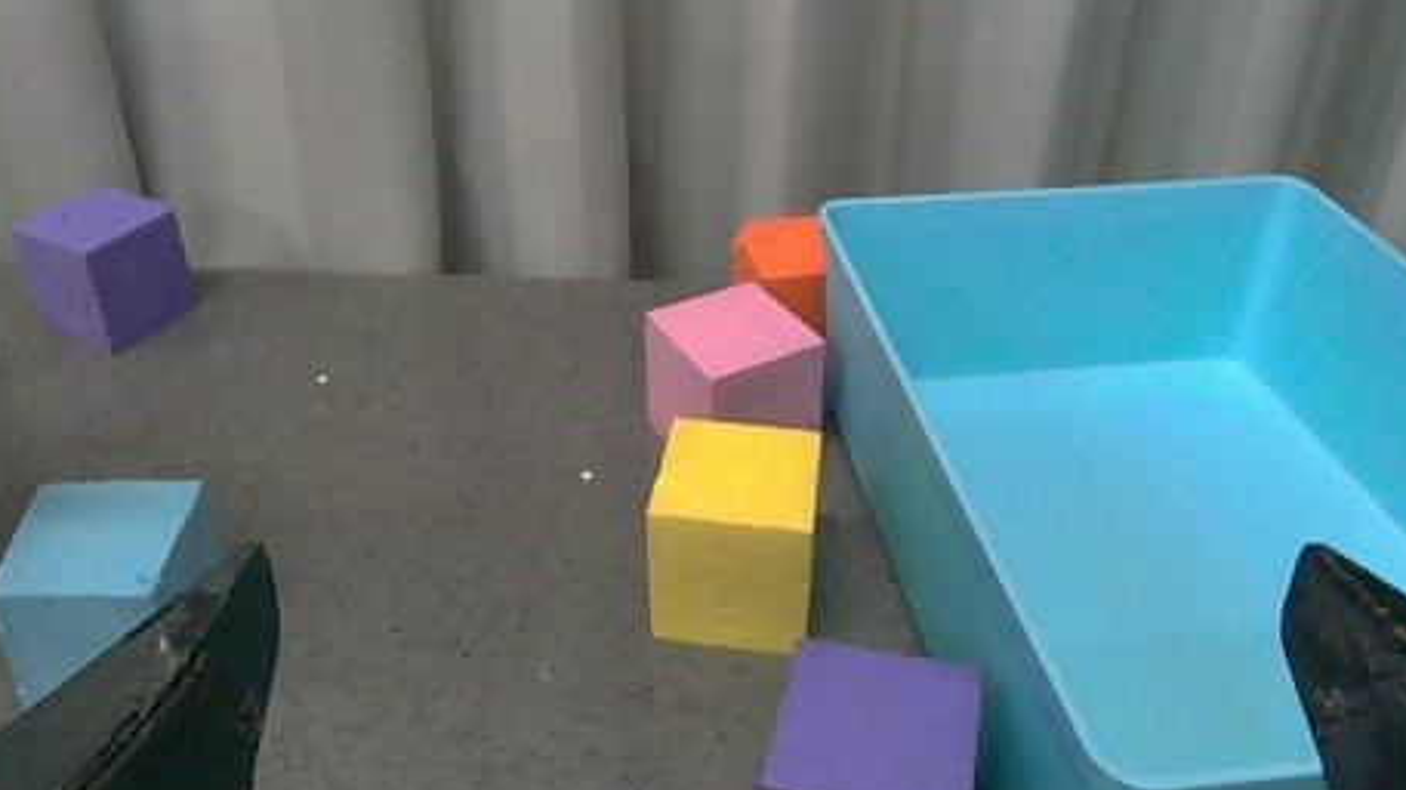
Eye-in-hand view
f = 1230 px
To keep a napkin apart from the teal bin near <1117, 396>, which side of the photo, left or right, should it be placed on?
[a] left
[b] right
[a]

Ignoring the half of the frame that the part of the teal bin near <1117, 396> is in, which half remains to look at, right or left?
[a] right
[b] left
[b]

